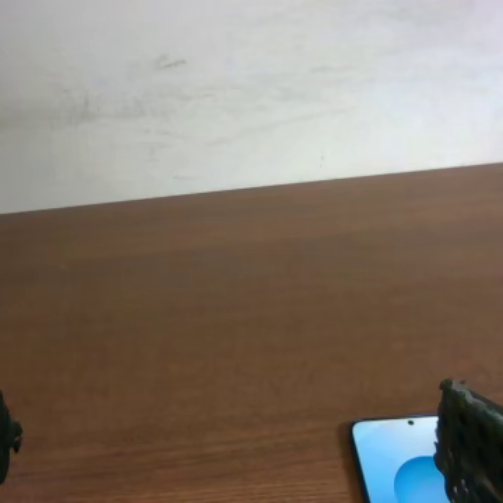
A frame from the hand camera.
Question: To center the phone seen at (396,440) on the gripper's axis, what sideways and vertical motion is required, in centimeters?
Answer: 9.9 cm right and 14.3 cm down.

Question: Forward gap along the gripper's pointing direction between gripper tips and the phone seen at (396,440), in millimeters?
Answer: 119 mm.

